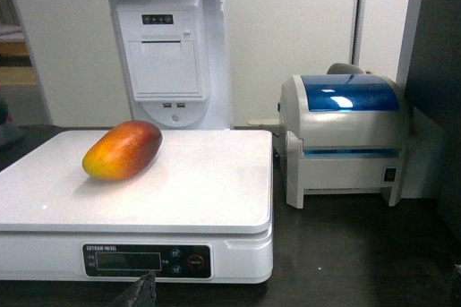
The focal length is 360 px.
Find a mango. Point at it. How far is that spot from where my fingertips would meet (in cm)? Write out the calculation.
Where the fingertips would meet: pixel (298, 285), depth: about 10.1 cm
Mango: pixel (130, 145), depth: about 42.2 cm
Ahead = object depth - fingertip depth = 42.2 - 10.1 = 32.1 cm
Right of the fingertips: about -16.8 cm
Down from the fingertips: about -9.1 cm
Straight-line distance = sqrt(ahead^2 + right^2 + down^2) = sqrt(32.1^2 + (-16.8)^2 + (-9.1)^2) = 37.4 cm
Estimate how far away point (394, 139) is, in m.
0.495
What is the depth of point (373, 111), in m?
0.486
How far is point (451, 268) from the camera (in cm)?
43.8
